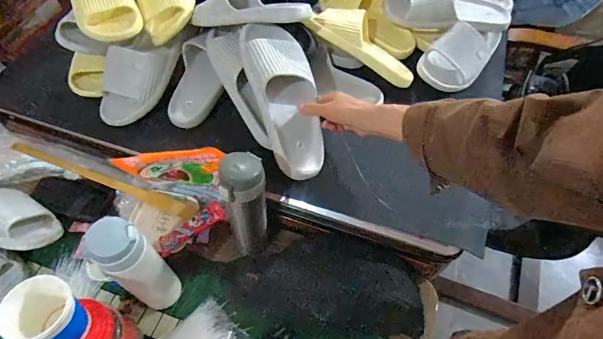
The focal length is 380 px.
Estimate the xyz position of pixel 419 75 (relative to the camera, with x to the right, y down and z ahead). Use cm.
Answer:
(23.7, -18.9, 76.0)

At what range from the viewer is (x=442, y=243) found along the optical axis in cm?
59.7

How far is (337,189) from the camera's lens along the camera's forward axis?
0.670 metres

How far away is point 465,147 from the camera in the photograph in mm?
405

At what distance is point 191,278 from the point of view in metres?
0.673

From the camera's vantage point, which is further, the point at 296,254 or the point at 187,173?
the point at 296,254

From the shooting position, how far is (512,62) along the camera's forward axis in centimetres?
113.1

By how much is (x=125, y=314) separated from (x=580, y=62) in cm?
128.8

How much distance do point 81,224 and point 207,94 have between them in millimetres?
348

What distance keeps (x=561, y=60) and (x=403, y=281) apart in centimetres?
89.6

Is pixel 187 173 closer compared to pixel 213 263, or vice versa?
pixel 187 173

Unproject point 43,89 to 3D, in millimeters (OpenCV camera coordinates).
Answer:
(-1045, -323, 1527)

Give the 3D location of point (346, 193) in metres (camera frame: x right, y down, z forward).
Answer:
(0.078, 0.042, 0.659)

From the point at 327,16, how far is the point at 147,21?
34.4 centimetres

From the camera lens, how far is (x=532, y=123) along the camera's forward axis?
1.114 ft

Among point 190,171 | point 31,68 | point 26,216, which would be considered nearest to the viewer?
point 190,171

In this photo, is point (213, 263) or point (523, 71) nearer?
point (213, 263)

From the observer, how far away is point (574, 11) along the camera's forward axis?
52.86 inches

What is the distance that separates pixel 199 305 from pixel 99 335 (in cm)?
17.1

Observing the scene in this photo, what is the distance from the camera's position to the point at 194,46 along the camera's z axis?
2.377 feet

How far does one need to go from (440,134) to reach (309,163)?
10.38 inches

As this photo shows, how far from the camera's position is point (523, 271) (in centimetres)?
143.3

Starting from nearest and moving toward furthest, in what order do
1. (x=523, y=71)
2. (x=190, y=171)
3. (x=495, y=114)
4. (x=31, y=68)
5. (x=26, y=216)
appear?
(x=495, y=114) < (x=190, y=171) < (x=26, y=216) < (x=523, y=71) < (x=31, y=68)
